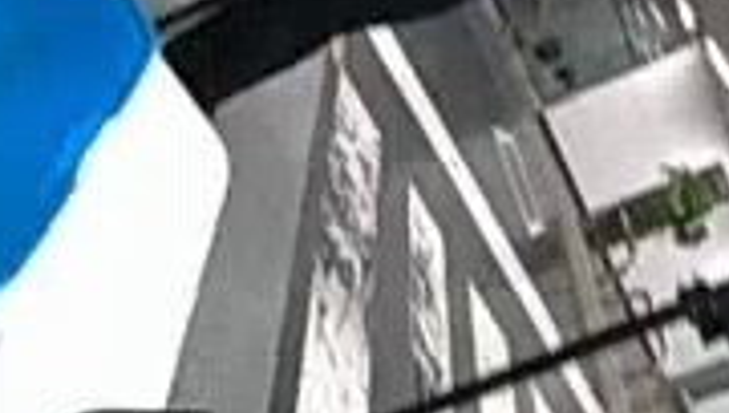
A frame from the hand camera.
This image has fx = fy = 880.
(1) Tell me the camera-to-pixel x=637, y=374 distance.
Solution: Pixel x=637, y=374 sits about 7.26 meters away.
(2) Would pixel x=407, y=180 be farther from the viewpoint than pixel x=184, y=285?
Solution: Yes
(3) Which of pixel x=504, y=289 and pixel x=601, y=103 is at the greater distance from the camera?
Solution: Pixel x=601, y=103 lies farther out.
